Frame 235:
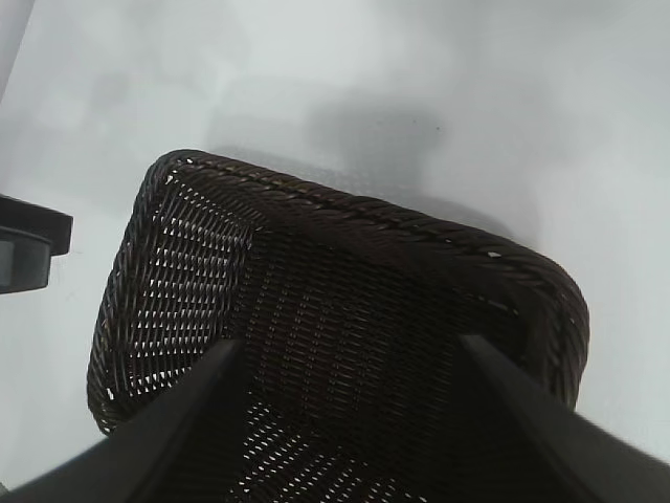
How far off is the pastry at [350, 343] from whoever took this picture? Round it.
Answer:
36 centimeters.
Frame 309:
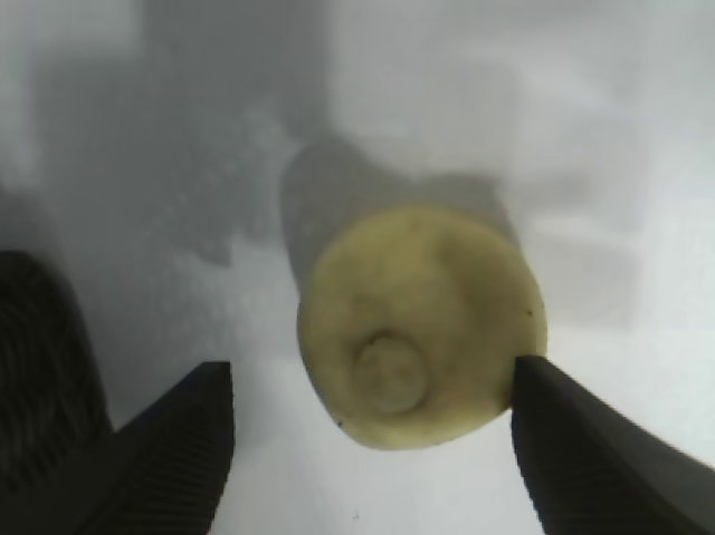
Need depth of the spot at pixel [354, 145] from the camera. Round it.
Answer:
13 centimeters.
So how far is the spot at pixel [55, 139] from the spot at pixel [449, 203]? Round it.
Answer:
10 centimeters.
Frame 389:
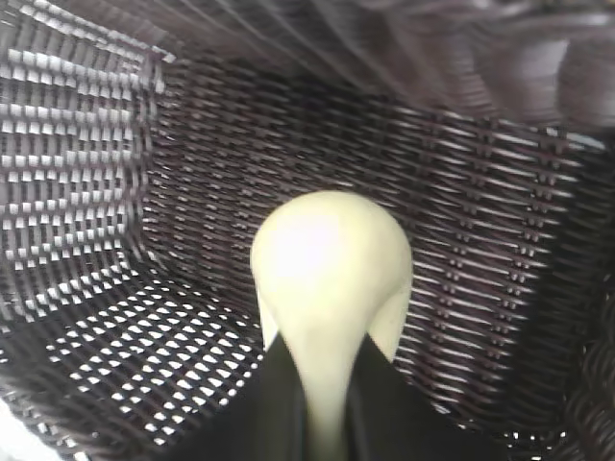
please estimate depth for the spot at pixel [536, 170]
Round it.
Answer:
18 centimeters.
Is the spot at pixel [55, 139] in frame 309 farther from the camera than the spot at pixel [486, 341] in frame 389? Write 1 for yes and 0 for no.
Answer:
0
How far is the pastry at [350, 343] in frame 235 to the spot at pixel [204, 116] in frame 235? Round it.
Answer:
24 centimeters.
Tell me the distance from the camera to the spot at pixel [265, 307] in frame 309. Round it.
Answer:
14 centimeters.
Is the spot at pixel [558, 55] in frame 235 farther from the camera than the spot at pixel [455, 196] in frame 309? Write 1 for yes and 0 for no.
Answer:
1
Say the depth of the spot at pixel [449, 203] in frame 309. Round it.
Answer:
13 centimeters.
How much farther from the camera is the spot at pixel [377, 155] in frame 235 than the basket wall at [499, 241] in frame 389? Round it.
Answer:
19 centimeters.
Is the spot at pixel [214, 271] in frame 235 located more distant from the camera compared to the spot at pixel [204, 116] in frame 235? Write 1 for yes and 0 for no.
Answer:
0
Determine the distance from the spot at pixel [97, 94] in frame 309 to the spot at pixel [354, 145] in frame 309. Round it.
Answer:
6 centimeters.
